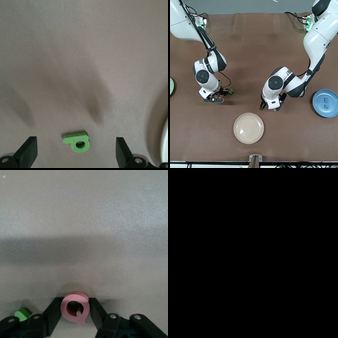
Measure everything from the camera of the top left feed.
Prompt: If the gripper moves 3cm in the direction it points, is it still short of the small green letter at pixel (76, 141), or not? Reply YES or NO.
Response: NO

